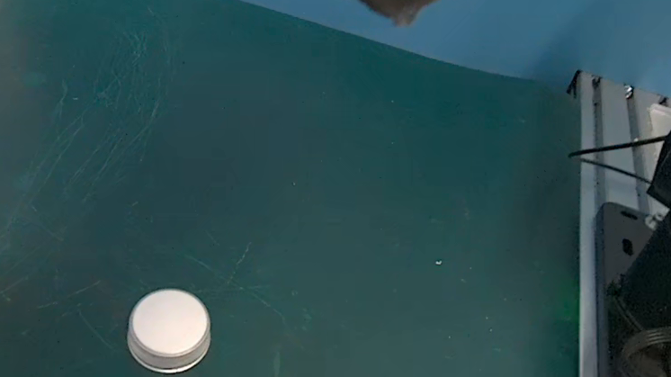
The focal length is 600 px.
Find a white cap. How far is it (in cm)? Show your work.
Pixel: (170, 318)
Edges: (169, 289), (169, 372)
Size in the image = 372 − 289 = 83 px
Real size ≈ 3.7 cm
Depth = focal length × real size ÷ size in the image = 600 × 3.7 ÷ 83 = 26.7 cm
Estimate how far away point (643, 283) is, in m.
0.309
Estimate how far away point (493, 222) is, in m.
0.385
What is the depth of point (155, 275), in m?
0.317
